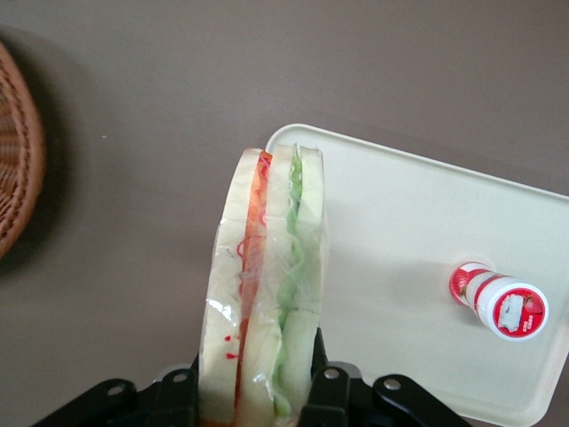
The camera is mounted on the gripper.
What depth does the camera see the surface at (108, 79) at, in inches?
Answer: 14 inches
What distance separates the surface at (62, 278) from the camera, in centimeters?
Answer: 38 centimeters
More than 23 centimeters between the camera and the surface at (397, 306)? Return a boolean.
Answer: True
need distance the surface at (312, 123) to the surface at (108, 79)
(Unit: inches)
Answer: 9 inches
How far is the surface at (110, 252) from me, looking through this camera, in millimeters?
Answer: 379 millimeters
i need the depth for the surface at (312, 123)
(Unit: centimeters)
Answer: 36 centimeters
